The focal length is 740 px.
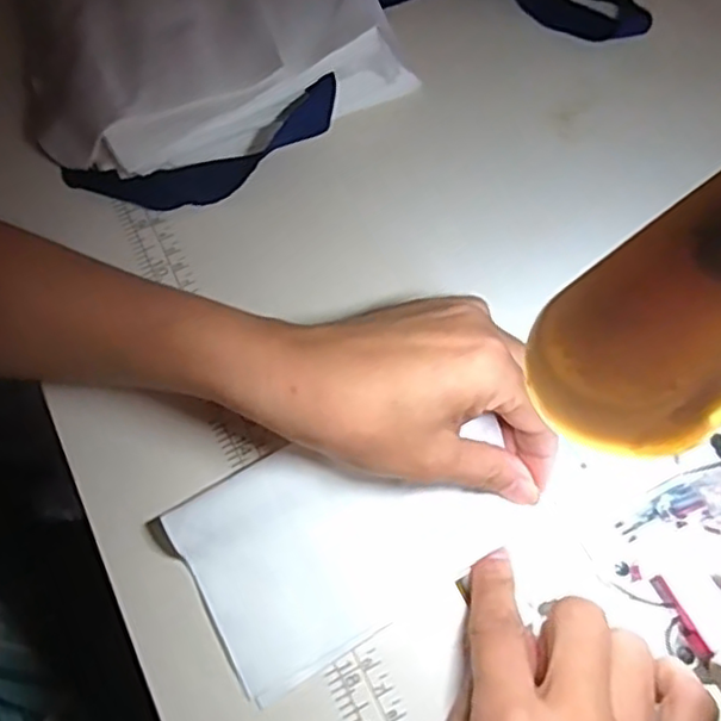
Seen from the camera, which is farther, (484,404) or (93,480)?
(93,480)

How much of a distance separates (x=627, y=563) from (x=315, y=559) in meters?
0.130

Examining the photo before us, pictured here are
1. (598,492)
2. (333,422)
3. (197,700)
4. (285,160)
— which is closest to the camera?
(333,422)

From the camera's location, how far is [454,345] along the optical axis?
0.931ft

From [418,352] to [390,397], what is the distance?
21mm

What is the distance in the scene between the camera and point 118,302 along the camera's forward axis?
288 millimetres

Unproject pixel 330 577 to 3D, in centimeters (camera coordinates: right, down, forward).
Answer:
(-1.4, 8.9, 32.1)

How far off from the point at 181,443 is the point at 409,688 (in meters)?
0.137

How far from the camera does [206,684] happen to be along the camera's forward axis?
0.311 metres

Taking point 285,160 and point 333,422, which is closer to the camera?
point 333,422

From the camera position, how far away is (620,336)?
0.412 ft

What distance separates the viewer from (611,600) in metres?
0.329

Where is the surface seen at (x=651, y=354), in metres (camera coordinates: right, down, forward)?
(0.046, -0.001, 0.123)

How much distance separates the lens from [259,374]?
278 mm

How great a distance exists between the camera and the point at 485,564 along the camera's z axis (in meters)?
0.319

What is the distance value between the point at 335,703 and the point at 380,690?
19 millimetres

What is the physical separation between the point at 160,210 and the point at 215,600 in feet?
0.627

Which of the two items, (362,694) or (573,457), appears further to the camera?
(573,457)

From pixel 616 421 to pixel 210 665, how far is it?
244 millimetres

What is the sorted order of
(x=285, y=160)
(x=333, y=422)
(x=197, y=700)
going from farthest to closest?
(x=285, y=160) → (x=197, y=700) → (x=333, y=422)

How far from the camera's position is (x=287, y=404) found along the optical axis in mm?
277

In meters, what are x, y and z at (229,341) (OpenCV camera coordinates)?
(-0.051, -0.008, 0.282)

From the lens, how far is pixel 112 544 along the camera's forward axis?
32.5 centimetres
